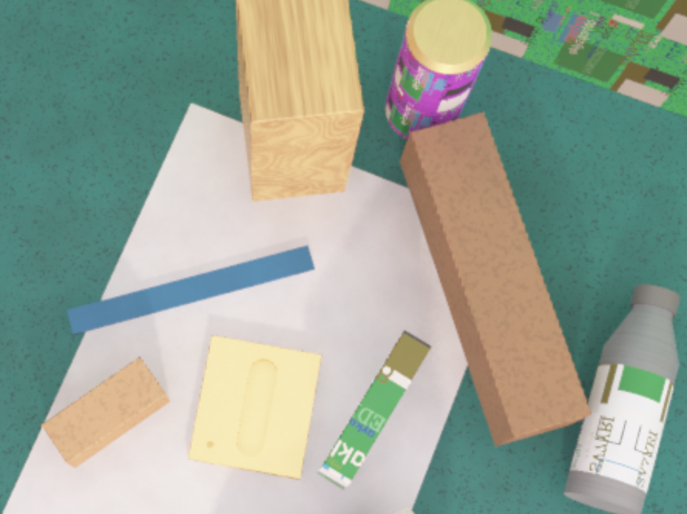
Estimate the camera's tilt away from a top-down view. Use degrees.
15°
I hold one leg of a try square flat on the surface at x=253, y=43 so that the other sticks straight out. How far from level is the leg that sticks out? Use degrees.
90°
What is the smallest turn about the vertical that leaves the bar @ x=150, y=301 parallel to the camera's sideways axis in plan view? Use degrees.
17°
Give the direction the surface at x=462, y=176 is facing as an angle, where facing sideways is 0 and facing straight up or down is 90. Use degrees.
90°
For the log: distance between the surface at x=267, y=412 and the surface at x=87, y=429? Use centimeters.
12.4 centimeters
